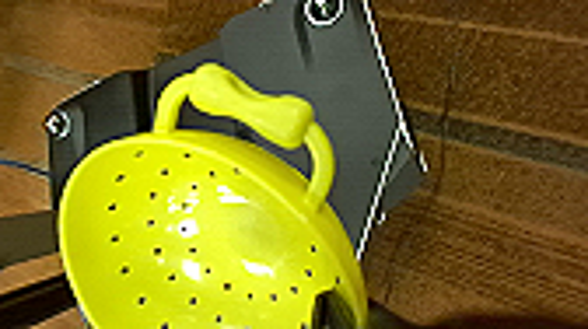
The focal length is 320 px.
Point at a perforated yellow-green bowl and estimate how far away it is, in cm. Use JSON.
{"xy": [204, 246], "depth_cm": 15.0}
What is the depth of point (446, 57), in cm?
66.2
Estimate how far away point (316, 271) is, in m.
0.14
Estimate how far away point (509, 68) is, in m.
0.63
